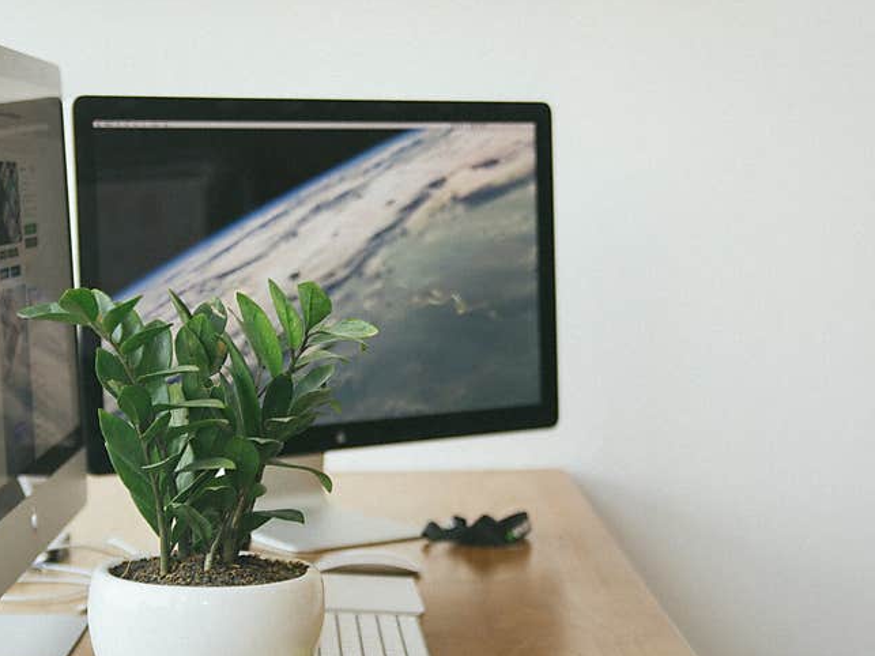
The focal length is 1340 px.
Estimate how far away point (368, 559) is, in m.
1.39
